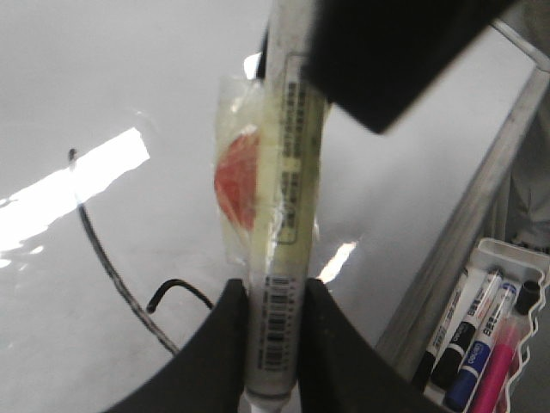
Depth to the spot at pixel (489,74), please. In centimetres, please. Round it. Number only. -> 41
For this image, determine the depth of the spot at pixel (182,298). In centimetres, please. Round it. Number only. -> 18
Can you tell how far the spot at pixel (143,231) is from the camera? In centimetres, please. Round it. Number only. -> 19
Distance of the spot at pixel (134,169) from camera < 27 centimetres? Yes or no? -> yes
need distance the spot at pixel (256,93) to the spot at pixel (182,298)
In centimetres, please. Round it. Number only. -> 10
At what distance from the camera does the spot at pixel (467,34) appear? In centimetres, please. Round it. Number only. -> 9
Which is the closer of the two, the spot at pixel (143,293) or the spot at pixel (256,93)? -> spot at pixel (256,93)
